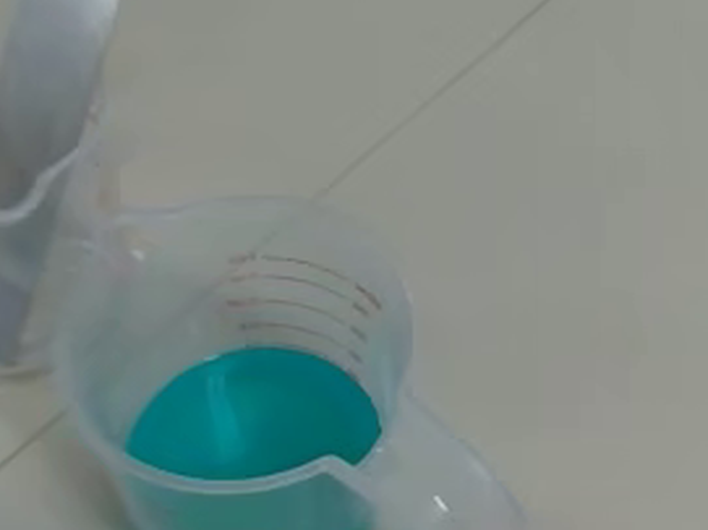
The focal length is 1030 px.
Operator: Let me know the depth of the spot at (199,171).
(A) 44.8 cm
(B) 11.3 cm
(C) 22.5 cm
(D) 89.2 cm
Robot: A
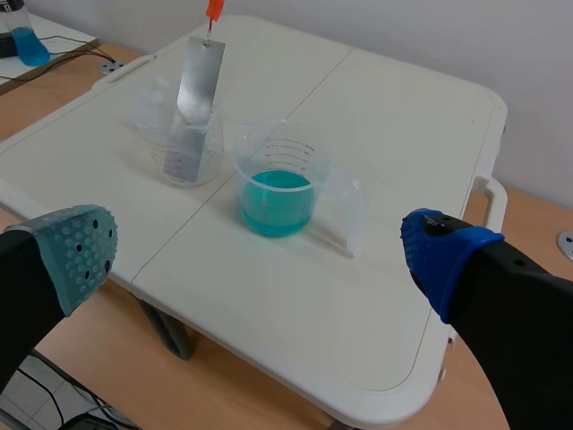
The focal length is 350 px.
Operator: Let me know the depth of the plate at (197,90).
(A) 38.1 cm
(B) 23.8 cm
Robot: A
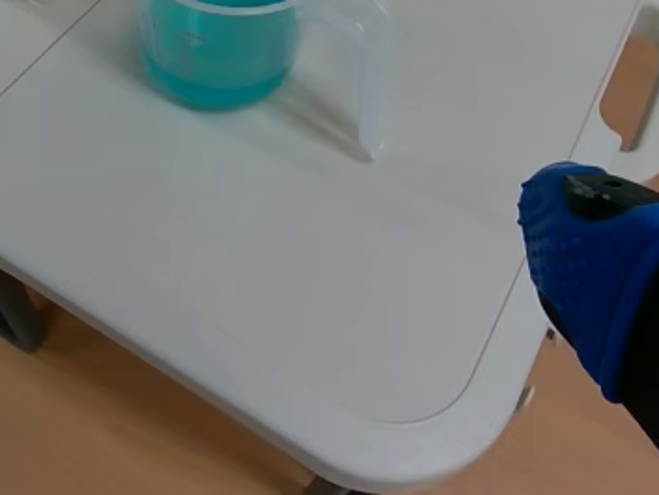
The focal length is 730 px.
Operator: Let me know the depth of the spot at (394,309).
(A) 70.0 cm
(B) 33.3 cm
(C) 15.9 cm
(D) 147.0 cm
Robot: B
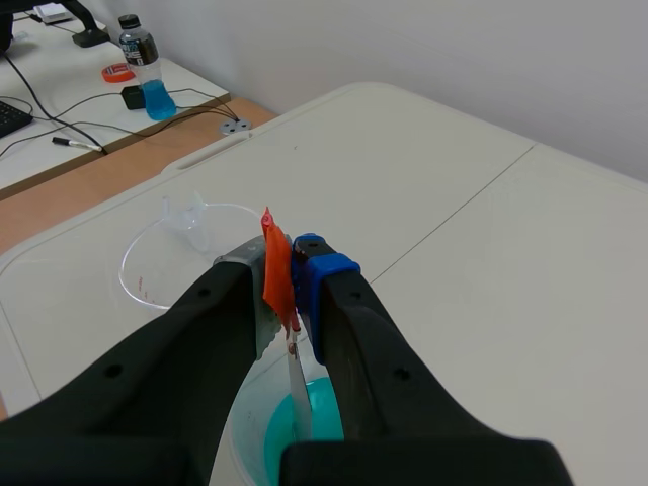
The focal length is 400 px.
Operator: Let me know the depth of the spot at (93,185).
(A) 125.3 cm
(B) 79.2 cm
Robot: B
